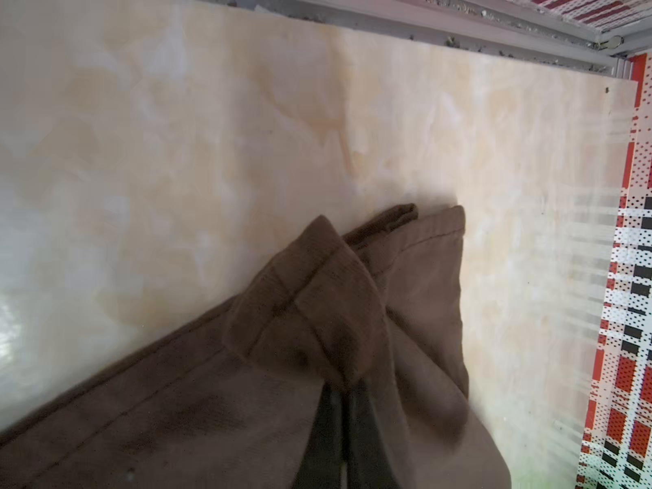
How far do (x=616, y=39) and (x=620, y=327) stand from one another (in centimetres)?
45.0

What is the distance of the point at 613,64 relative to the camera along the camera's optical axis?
13.46 inches

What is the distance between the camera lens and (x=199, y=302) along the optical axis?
0.110 meters

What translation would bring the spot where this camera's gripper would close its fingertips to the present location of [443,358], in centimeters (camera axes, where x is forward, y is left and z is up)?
(10.5, -8.2, -3.0)

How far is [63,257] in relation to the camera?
0.289 feet

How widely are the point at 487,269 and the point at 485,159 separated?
0.272 feet

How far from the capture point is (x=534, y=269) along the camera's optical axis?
26.7cm

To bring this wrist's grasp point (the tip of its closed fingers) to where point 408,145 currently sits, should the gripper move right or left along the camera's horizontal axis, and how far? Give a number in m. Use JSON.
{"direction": "right", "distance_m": 0.040}

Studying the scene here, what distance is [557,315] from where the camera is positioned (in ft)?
1.057

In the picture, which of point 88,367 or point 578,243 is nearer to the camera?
point 88,367

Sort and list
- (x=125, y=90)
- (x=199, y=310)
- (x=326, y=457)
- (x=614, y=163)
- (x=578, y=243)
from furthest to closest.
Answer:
(x=614, y=163) > (x=578, y=243) > (x=199, y=310) > (x=125, y=90) > (x=326, y=457)

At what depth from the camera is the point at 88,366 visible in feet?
0.315

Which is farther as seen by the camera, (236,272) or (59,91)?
(236,272)

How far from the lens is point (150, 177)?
0.314 ft

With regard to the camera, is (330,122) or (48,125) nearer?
(48,125)

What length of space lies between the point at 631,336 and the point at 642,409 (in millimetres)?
134

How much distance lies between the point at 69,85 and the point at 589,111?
0.417 m

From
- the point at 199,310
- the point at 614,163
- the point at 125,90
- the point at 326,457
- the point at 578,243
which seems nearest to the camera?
the point at 326,457

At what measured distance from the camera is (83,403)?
9.7cm

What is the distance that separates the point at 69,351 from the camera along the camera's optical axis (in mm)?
93

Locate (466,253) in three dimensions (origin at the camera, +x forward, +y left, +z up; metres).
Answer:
(0.199, -0.105, -0.006)

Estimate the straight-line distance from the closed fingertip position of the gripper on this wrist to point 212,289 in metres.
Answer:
0.062

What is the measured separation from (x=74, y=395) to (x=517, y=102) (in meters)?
0.295

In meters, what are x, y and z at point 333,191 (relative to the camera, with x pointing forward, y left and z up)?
(0.132, -0.004, 0.024)

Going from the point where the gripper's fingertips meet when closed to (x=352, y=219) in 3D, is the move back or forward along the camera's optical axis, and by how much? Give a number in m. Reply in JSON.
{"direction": "forward", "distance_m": 0.045}

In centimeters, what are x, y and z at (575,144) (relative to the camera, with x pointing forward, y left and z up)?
(27.1, -26.3, 9.9)

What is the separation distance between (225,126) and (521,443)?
452 mm
